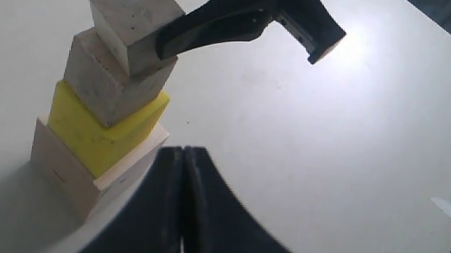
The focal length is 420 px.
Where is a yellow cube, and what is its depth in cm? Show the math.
Position in the image: (98, 145)
Opposite edges: (48, 125), (146, 136)
Span in the image = √((146 − 48)² + (136 − 125)²) = 99 px
Actual span ≈ 7.7 cm
Depth = focal length × actual span ÷ span in the image = 420 × 7.7 ÷ 99 = 32.7 cm
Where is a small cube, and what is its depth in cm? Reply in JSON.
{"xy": [133, 7], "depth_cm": 23.7}
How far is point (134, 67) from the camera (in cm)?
25.3
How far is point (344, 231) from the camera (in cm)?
46.6
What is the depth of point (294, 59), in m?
0.61
